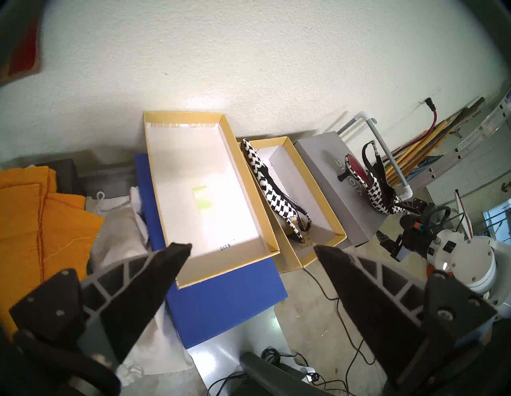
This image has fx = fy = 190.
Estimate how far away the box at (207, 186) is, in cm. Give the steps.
Real size: about 15.6 cm
Endpoints: (156, 201), (251, 175)
Size in the image = sqrt((251 - 156)^2 + (201 - 175)^2) = 98 px
Distance = focal length * real size / size in the image = 190 * 15.6 / 98 = 30.2 cm
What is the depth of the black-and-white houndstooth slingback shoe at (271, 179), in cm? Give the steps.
Real size: about 21.9 cm
Endpoints: (251, 145), (300, 230)
Size in the image = sqrt((300 - 251)^2 + (230 - 145)^2) = 98 px
Distance = focal length * real size / size in the image = 190 * 21.9 / 98 = 42.5 cm
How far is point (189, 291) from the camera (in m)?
0.25
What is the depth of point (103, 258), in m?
0.24
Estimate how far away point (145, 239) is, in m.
0.28
